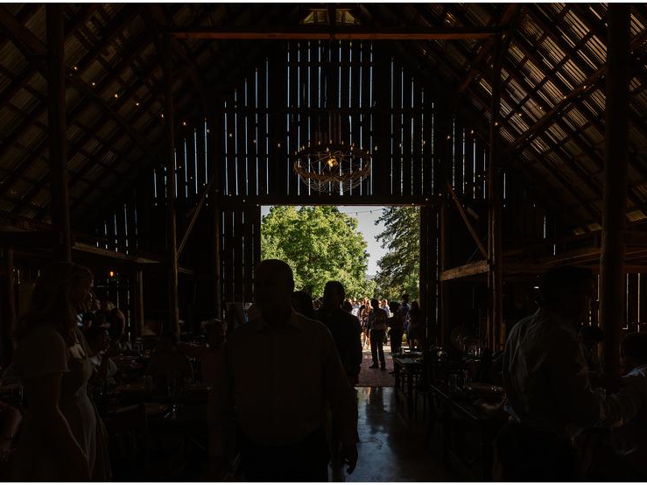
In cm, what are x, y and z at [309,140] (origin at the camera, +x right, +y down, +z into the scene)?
(-41, -301, 1510)

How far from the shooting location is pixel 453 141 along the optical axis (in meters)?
14.8

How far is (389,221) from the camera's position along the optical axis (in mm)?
34729

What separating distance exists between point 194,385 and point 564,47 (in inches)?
361

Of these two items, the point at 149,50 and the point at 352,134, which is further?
the point at 352,134

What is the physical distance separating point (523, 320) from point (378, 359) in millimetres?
12005

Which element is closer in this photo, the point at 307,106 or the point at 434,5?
the point at 434,5

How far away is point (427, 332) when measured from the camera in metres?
14.9

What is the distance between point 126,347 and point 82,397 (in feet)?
24.3

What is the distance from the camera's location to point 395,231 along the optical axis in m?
32.8

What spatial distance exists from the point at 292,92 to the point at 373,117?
247cm

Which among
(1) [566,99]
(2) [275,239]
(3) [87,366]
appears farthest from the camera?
(2) [275,239]

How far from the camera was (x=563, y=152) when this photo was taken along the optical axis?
1254 centimetres

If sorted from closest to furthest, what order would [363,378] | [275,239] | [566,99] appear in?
[566,99]
[363,378]
[275,239]

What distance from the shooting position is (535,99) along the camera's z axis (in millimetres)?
11870

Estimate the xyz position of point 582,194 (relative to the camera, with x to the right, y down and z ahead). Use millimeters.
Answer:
(6861, -1263, 13332)

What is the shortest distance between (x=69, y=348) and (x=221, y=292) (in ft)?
41.2

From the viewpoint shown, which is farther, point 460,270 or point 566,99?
point 460,270

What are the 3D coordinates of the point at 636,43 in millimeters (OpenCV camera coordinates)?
(4471, -2849, 7183)

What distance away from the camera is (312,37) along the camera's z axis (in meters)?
10.5

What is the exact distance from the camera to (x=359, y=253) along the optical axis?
3031 cm

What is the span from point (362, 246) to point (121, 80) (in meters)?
20.4

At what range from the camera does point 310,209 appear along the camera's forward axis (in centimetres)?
2941
